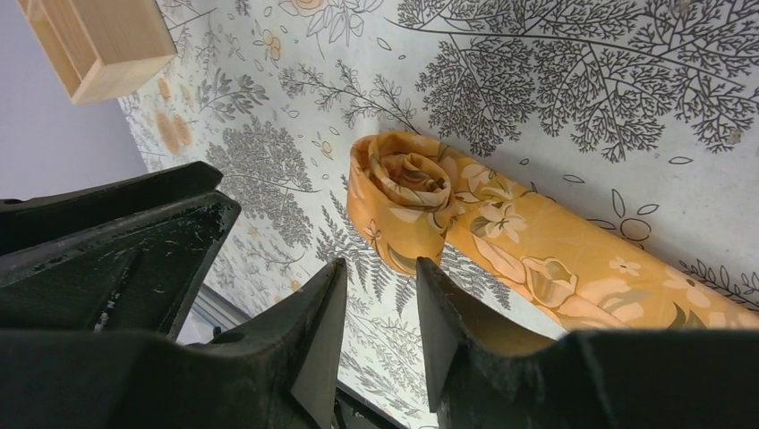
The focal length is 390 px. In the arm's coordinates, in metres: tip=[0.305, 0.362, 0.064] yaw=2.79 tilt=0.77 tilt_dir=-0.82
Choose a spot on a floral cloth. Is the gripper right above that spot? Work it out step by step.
Floral cloth: at (430, 198)
Going straight down, the gripper lands at: (408, 246)
Offset right in the image: about 0.004 m
Offset up in the image: about 0.019 m
Image right, in the arm's axes = (cos(yaw), sin(yaw)) = (cos(2.79), sin(2.79)) = (-0.939, 0.344)
Image up, in the arm's axes = (-sin(yaw), cos(yaw)) = (-0.344, -0.939)
Move = offset right * image right + offset up * image up = 0.004 * (-0.939, 0.344) + 0.019 * (-0.344, -0.939) = (-0.010, -0.016) m
Goal = tip + move = (0.305, 0.362) + (-0.010, -0.016) = (0.295, 0.346) m
Distance to move = sqrt((-0.010)^2 + (-0.016)^2) = 0.019 m
Lined up (within 0.02 m)? 0.019 < 0.02, so yes
